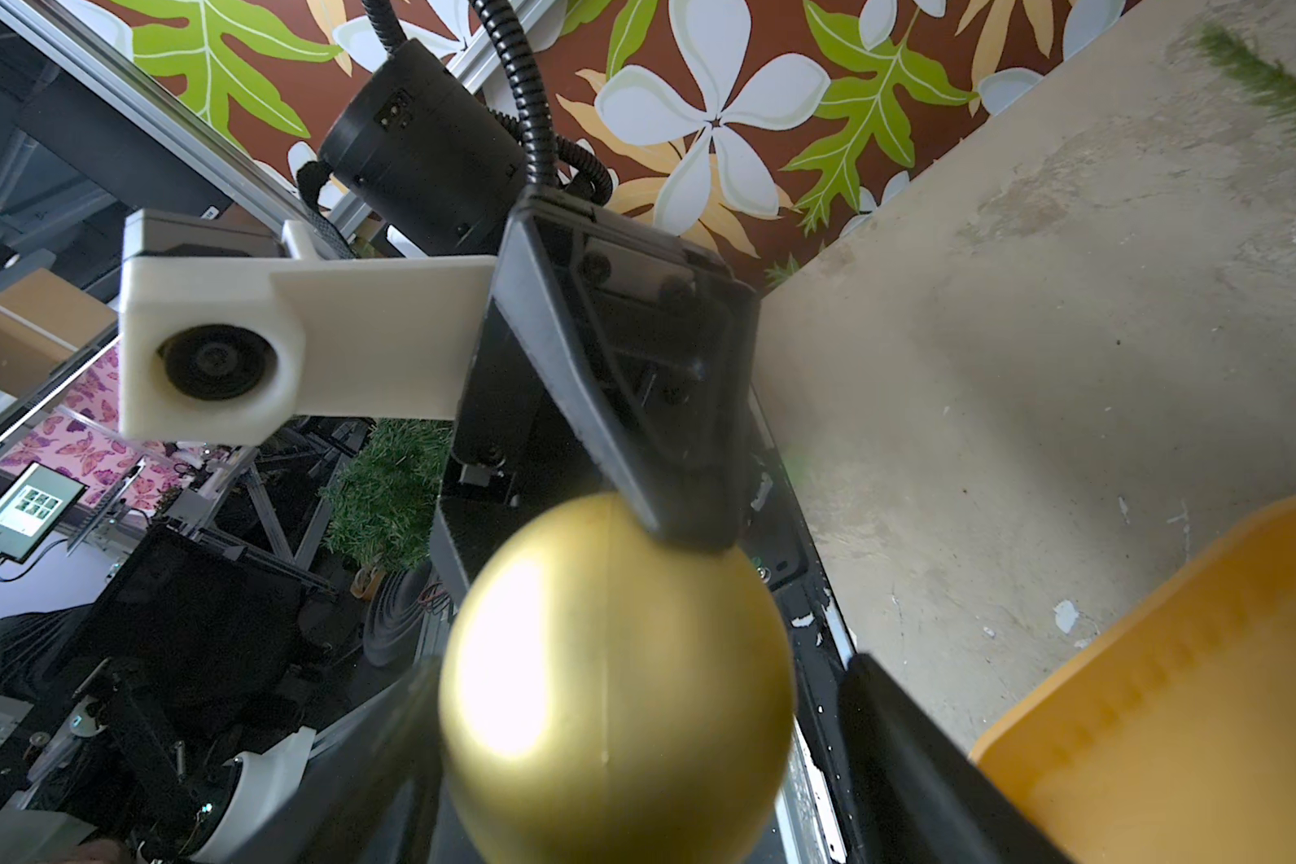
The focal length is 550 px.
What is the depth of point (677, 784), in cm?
7.3
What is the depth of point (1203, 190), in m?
0.411
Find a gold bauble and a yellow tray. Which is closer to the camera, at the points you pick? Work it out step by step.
Gold bauble: pixel (620, 686), depth: about 7.6 cm
Yellow tray: pixel (1228, 736), depth: about 25.7 cm
Compare the depths: 7.6 < 25.7
Closer: gold bauble
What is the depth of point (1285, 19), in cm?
44.3
